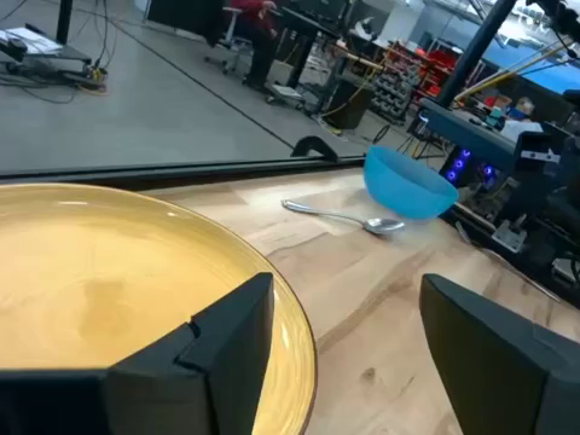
The z-distance from the camera to the spot at pixel (434, 208) is 0.635 m.
Between the spot at pixel (554, 226) and the spot at pixel (250, 402), the one more in the foreground is the spot at pixel (250, 402).
The image puts the spot at pixel (277, 202) at a depth of 0.514 m.
The camera is separated from the spot at pixel (386, 207) by 0.645 m.
The estimated depth of the spot at pixel (306, 384) from the camera is 0.256 m.
The distance between the lens and the spot at pixel (516, 222) is 0.686 m.
Measured point to point, the spot at pixel (434, 208) and the spot at pixel (554, 226) are 0.211 m apart.
